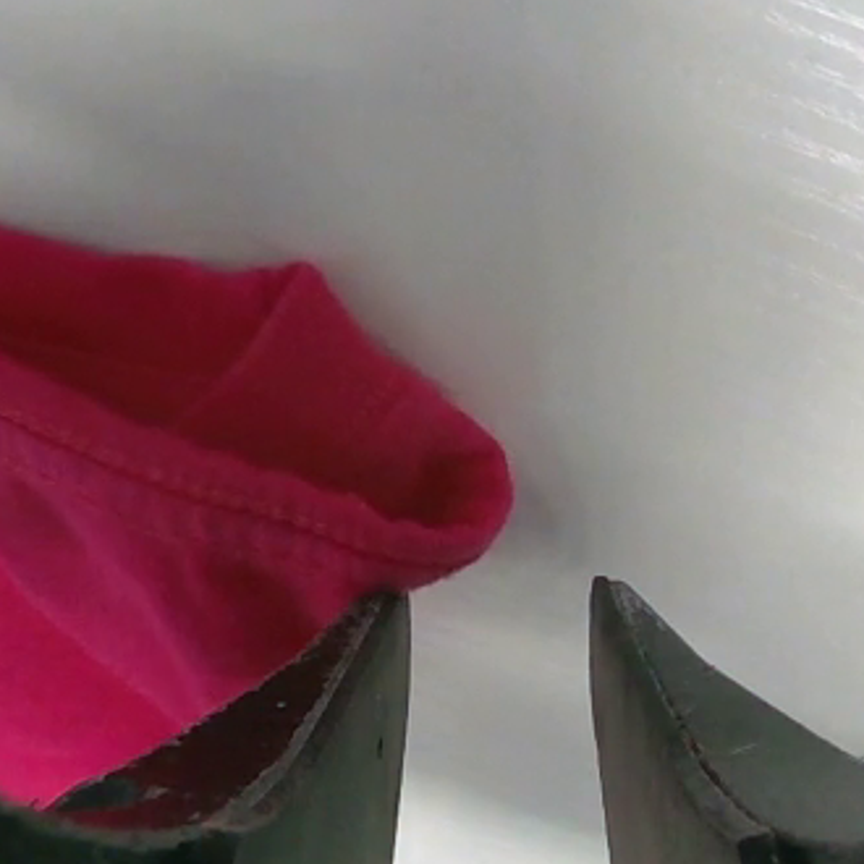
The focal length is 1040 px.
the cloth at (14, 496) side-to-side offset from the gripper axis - left: 7.2 centimeters
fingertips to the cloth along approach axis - 1.2 centimeters
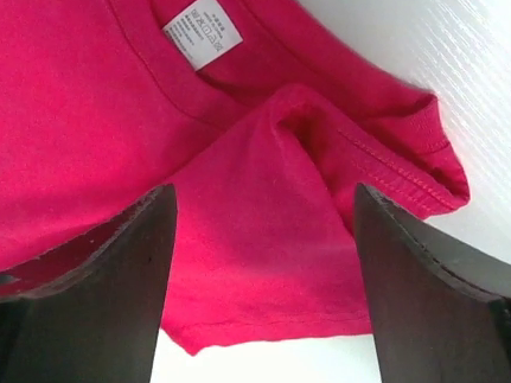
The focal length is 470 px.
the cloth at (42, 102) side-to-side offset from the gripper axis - left: 12.4 centimeters
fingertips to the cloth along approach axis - 9.7 centimeters
